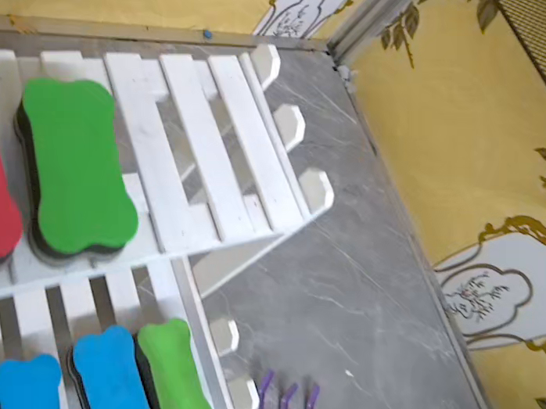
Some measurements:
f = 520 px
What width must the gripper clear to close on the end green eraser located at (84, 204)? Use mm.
About 35mm.
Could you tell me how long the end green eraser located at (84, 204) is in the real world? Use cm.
About 7cm.
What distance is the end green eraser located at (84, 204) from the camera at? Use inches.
About 8in.
